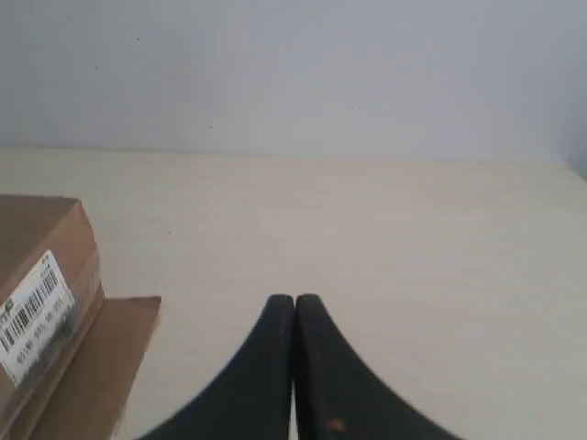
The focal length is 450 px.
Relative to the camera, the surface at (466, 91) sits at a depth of 25.3 inches.
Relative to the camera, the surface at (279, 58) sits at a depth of 24.4 inches.
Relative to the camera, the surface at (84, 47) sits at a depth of 24.3 inches.
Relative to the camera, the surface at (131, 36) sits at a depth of 23.9 inches.
